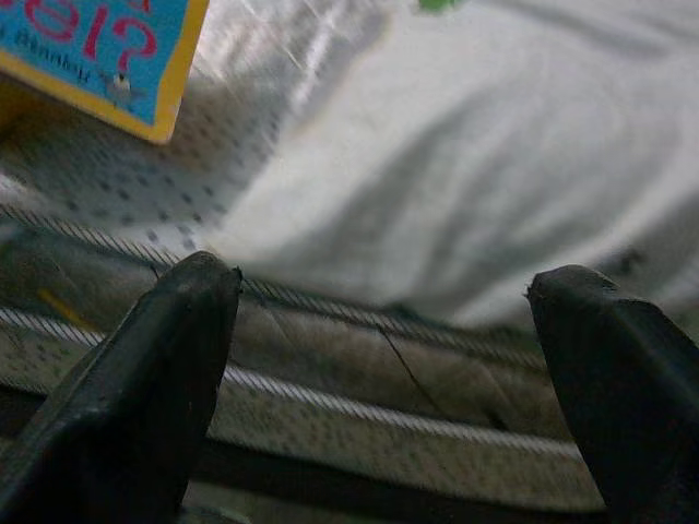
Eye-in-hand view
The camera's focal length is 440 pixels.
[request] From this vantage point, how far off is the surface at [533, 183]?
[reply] 21.3 cm
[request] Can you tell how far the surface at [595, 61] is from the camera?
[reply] 21.9 cm
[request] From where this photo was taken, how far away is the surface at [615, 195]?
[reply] 20.2 cm
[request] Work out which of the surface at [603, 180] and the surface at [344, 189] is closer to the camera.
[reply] The surface at [603, 180]
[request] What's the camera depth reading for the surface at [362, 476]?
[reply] 41.5 cm
